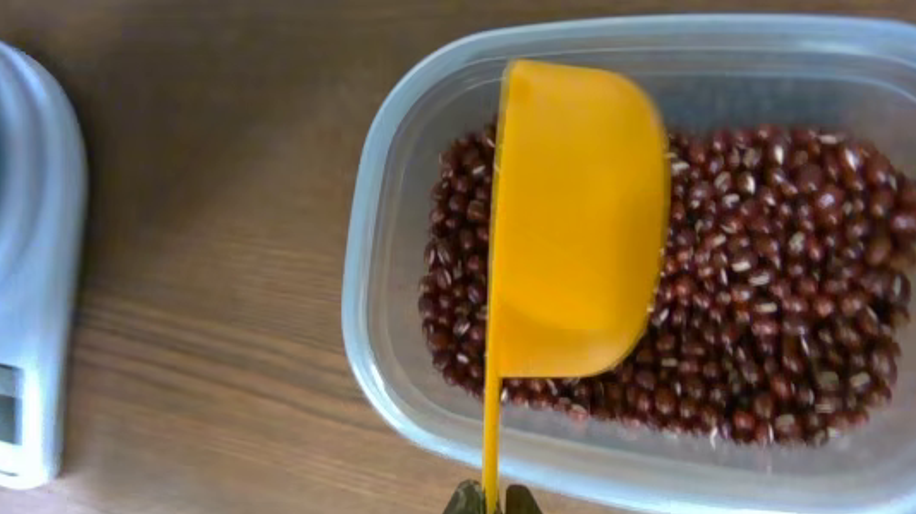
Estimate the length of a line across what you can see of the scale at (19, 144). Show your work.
True size ≈ 21.6 cm
Edge pixels: (21, 53), (21, 487)
Size in the image = 487 - 53 = 434 px
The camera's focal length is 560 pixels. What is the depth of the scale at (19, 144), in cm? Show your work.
Distance from the camera = focal length * true size / size in the image = 560 * 21.6 / 434 = 27.9 cm
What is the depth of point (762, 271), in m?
0.160
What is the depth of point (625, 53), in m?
0.144
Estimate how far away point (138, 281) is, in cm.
27.7
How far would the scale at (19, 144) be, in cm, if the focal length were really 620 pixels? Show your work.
Distance from the camera = focal length * true size / size in the image = 620 * 21.6 / 434 = 30.9 cm
